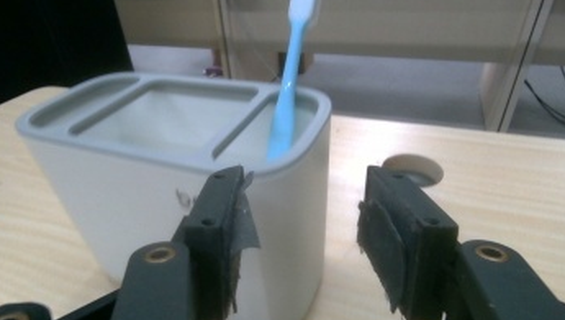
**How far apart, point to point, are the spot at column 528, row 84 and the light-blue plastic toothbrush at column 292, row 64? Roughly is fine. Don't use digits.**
One hundred ninety-two centimetres

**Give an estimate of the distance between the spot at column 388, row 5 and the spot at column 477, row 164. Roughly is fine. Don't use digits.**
One hundred seventeen centimetres

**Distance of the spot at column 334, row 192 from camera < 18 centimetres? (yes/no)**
No

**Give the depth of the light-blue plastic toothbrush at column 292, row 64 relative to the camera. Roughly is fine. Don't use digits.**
Eighteen centimetres

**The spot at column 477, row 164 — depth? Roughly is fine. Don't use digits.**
Thirty-one centimetres

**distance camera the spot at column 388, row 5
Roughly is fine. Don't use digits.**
One hundred thirty-one centimetres

